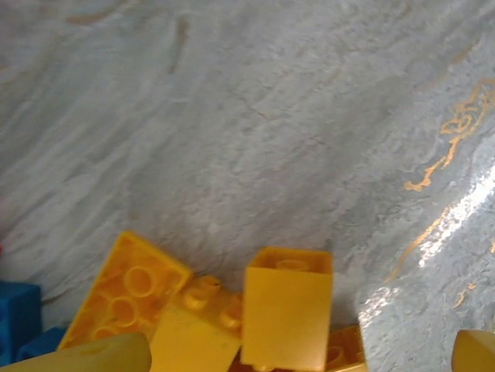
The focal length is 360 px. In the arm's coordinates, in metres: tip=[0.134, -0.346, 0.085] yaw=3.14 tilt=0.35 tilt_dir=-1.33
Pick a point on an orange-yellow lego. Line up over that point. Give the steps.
Orange-yellow lego: at (288, 281)
Where the gripper would land: (308, 304)
Offset right in the image ~ -0.007 m
Offset up in the image ~ 0.009 m
Image right, in the arm's axes = (cos(yaw), sin(yaw)) = (cos(3.14), sin(3.14)) = (-1.000, 0.002)
Image up, in the arm's axes = (-sin(yaw), cos(yaw)) = (-0.002, -1.000)
Move = offset right * image right + offset up * image up = -0.007 * (-1.000, 0.002) + 0.009 * (-0.002, -1.000) = (0.007, -0.009) m
Goal = tip + move = (0.134, -0.346) + (0.007, -0.009) = (0.141, -0.355) m
Distance to move = sqrt(0.007**2 + (-0.009)**2) = 0.011 m
Lined up already (within 0.02 m)? 0.011 < 0.02, so yes
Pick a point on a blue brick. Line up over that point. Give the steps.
Blue brick: at (21, 324)
Where the gripper would land: (308, 304)
Offset right in the image ~ -0.133 m
Offset up in the image ~ -0.020 m
Image right, in the arm's axes = (cos(yaw), sin(yaw)) = (cos(3.14), sin(3.14)) = (-1.000, 0.002)
Image up, in the arm's axes = (-sin(yaw), cos(yaw)) = (-0.002, -1.000)
Move = offset right * image right + offset up * image up = -0.133 * (-1.000, 0.002) + (-0.020) * (-0.002, -1.000) = (0.133, 0.020) m
Goal = tip + move = (0.134, -0.346) + (0.133, 0.020) = (0.267, -0.326) m
Distance to move = sqrt(0.133**2 + 0.020**2) = 0.134 m
Lined up already (within 0.02 m)? 0.134 >= 0.02, so no
